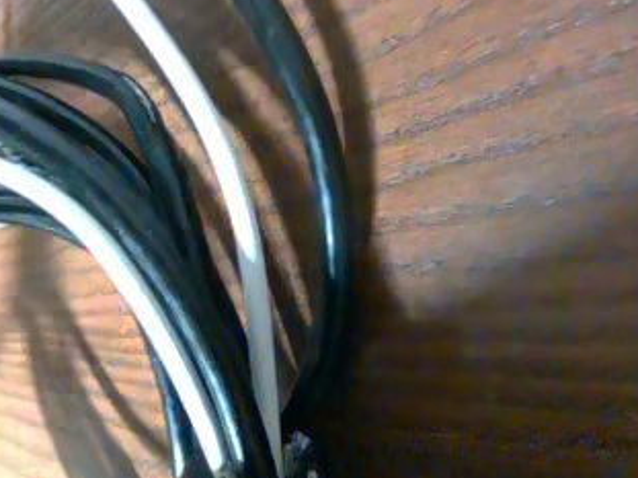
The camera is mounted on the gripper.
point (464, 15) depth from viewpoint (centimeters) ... 7
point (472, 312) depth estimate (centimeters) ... 8
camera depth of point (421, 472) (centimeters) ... 8
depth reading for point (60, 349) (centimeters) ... 15
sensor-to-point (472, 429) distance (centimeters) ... 8
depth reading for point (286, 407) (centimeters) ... 9
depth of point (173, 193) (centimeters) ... 9
